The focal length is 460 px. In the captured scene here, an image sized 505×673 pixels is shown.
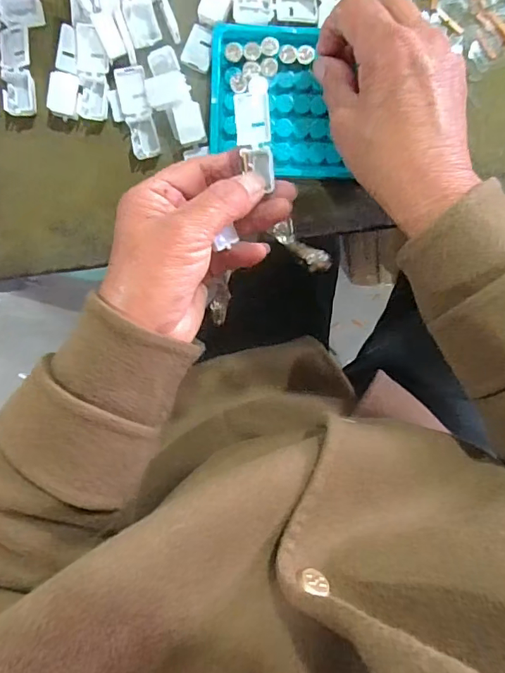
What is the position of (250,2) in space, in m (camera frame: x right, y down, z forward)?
(-0.001, -0.217, 0.302)

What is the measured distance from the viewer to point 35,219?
12.61 inches

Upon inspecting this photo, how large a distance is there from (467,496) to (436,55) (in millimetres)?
233

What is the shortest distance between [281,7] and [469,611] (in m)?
0.35

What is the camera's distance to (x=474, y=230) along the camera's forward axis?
24.2cm

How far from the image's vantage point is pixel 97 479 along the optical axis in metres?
0.25

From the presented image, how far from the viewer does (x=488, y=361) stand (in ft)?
0.86

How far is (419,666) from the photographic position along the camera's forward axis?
0.425 feet

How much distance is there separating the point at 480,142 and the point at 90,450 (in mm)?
322

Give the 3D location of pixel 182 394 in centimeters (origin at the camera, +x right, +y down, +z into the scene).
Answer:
(-7.0, 5.8, 46.7)

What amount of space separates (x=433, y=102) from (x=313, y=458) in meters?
0.19

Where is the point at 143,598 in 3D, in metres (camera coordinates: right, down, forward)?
(-0.042, 0.102, 0.181)

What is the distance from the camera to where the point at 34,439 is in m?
0.24

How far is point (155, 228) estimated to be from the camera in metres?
0.24

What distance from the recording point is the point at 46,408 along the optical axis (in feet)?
0.79

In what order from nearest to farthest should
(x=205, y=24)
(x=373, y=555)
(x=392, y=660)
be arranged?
1. (x=392, y=660)
2. (x=373, y=555)
3. (x=205, y=24)

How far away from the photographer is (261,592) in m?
0.21

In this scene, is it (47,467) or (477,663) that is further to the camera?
(47,467)

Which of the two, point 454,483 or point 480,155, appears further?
point 480,155

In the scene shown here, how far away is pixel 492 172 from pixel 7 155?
33.4 cm

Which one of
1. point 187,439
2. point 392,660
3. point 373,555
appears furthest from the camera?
point 187,439

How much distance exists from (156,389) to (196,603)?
110mm

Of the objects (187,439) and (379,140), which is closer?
(379,140)
